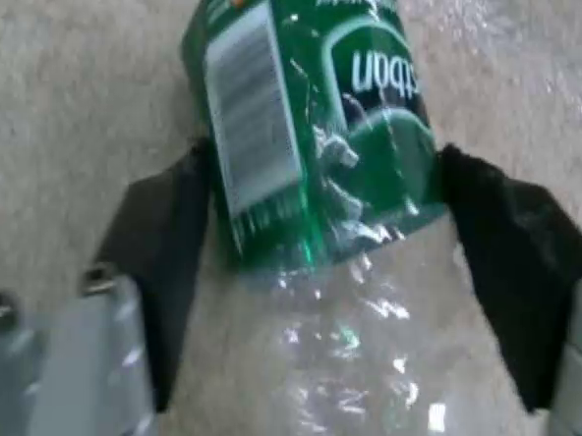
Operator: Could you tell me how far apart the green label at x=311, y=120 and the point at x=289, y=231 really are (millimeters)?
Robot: approximately 21mm
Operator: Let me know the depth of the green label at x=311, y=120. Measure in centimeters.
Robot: approximately 11.6cm
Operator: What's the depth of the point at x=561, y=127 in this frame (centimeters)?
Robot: approximately 25.9cm
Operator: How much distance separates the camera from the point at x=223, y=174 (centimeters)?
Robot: approximately 12.2cm
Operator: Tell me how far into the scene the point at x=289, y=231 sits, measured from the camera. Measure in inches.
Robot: approximately 4.6in
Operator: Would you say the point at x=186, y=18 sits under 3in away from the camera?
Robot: no
